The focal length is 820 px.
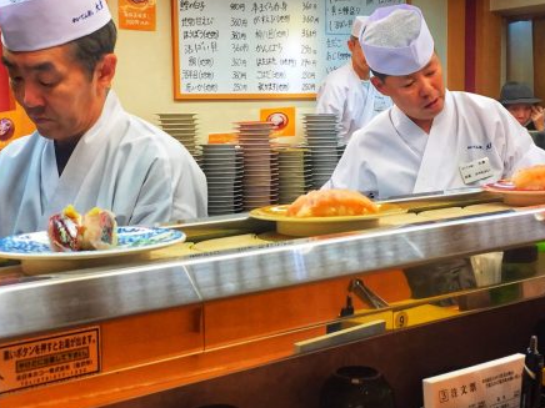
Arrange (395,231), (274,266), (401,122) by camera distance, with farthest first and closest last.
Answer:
(401,122), (395,231), (274,266)

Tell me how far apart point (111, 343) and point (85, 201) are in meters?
1.48

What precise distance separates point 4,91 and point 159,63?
1.13m

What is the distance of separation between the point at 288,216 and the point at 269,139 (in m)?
3.16

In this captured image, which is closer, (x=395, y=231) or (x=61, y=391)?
(x=61, y=391)

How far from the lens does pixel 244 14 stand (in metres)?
5.74

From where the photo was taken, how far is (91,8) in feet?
7.30

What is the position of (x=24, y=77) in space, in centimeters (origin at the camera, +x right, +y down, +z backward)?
(-68, -35, -221)

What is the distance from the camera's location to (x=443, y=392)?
982mm

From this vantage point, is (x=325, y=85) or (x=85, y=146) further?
(x=325, y=85)

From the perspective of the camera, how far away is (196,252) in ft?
3.52

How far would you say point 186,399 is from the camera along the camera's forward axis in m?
1.18

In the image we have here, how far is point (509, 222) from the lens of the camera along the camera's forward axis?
1357 mm

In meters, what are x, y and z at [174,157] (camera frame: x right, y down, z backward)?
(-0.28, -0.13, -2.35)

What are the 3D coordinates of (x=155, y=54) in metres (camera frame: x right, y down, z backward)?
(-0.77, -0.98, -5.33)

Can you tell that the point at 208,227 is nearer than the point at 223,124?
Yes

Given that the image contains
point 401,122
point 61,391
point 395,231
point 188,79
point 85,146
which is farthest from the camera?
point 188,79

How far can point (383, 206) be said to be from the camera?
1538 mm

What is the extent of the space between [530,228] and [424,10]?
233 inches

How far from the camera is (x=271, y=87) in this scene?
597 cm

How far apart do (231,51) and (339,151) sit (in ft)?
3.39

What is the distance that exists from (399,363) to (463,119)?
5.66 feet

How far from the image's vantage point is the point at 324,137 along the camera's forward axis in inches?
203
